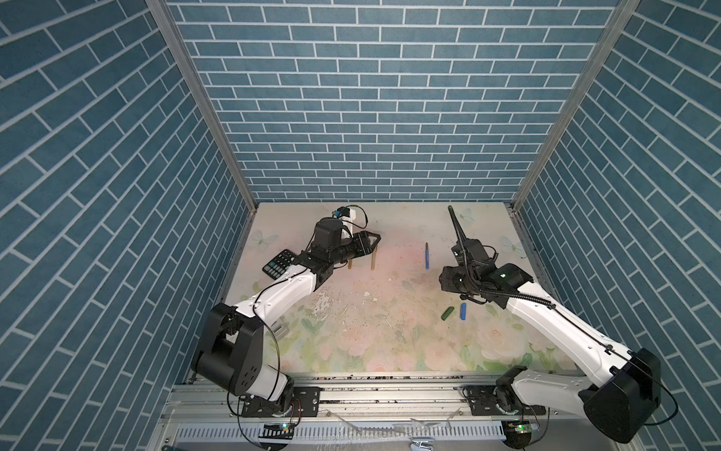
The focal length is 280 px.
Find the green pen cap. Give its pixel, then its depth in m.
(449, 310), 0.919 m
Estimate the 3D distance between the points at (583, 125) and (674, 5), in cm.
31.4
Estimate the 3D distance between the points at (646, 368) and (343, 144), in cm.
96.5
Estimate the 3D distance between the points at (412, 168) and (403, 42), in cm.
44.3
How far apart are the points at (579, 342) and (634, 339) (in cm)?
44.2
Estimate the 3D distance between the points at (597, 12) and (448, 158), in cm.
55.3
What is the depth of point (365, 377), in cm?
82.3
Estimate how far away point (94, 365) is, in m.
0.56
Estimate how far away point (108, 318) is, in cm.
58.6
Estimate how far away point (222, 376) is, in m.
0.43
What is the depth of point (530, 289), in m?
0.53
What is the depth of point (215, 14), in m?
0.73
